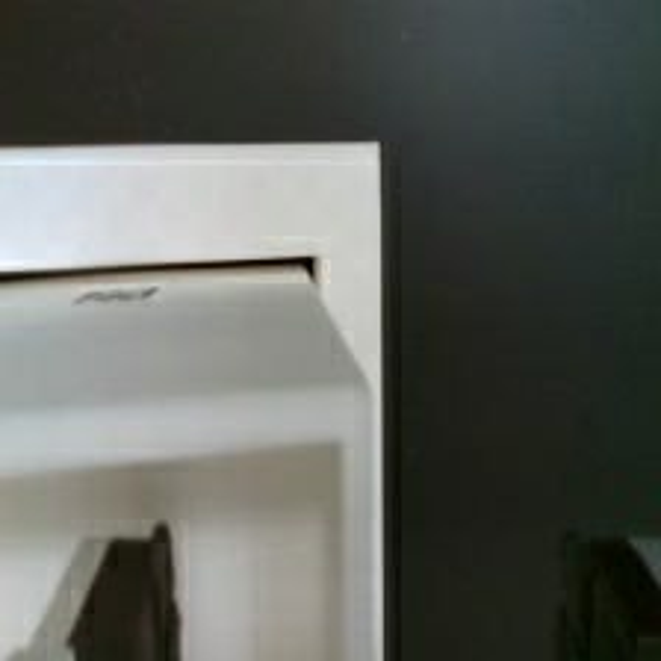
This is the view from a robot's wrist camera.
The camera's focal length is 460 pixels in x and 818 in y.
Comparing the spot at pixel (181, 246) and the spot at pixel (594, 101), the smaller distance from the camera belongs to the spot at pixel (181, 246).
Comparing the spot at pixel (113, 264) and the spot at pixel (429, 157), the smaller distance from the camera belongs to the spot at pixel (113, 264).
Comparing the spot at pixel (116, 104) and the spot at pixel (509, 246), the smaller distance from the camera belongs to the spot at pixel (116, 104).
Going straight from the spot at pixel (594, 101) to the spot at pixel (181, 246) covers 16.5 centimetres.
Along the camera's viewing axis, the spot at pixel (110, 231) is 14.1 centimetres out.
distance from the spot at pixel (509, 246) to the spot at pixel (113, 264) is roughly 14.7 centimetres
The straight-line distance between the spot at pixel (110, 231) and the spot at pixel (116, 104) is 3.8 centimetres.
